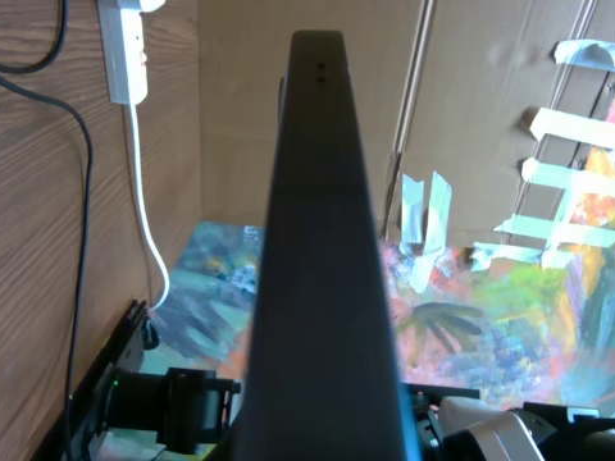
**Checking: how far is the strip at (126,51) from my camera right now, in cm? Number only.**
45.5

**What is the depth value of the spot at pixel (17,372), in cm? Number only.**
36.0

**Work out how far the spot at pixel (199,361) is from the spot at pixel (601,199). (in cm) Number only.**
113.7

**I'd like the distance from the camera to the spot at pixel (80,165). (in cm) Number only.**
42.9

**Determine whether the spot at pixel (369,108) or the spot at pixel (199,361) is closer to the camera.**
spot at pixel (369,108)

**Give me the depth of the spot at pixel (9,384). (in cm) Number only.**
35.2

**Is the spot at pixel (601,199) less than 200 centimeters from the camera? Reply YES or NO.**
YES

